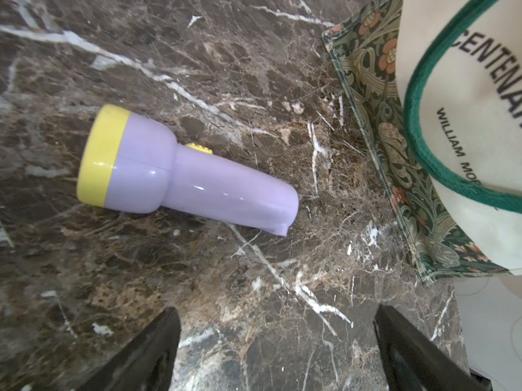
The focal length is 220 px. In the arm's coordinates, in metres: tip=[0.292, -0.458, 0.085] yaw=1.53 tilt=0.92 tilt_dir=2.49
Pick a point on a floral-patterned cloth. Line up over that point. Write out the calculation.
Floral-patterned cloth: pixel (361, 42)
Where the gripper would land: (217, 296)
Error right in the image ≈ 0.136 m
Error up in the image ≈ 0.242 m
Image right, in the arm's axes = (cos(yaw), sin(yaw)) = (cos(1.53), sin(1.53)) = (0.041, 0.999)
Image up, in the arm's axes = (-sin(yaw), cos(yaw)) = (-0.999, 0.041)
Move = error right * image right + error up * image up = 0.136 * (0.041, 0.999) + 0.242 * (-0.999, 0.041) = (-0.236, 0.146) m
Target = tip + move = (0.292, -0.458) + (-0.236, 0.146) = (0.056, -0.312) m
Distance to move = sqrt((-0.236)^2 + 0.146^2) = 0.278 m
Lined up before moving (within 0.02 m)? 0.278 >= 0.02, so no
